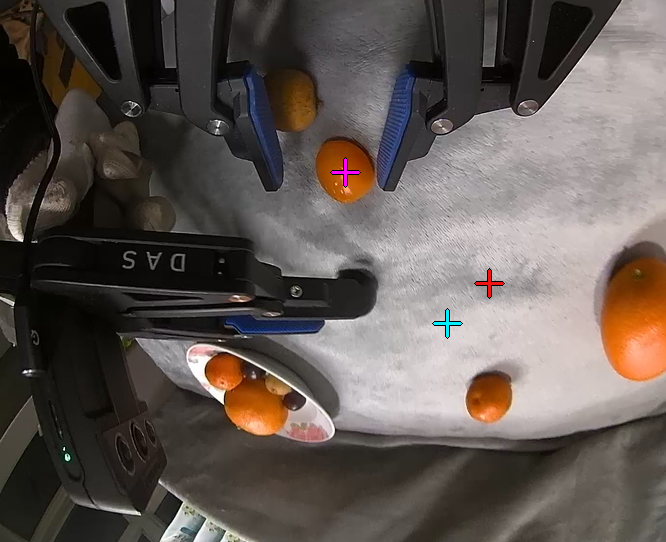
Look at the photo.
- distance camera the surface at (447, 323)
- approximately 0.175 m
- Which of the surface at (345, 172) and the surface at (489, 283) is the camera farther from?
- the surface at (489, 283)
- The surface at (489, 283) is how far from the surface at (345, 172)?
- approximately 0.098 m
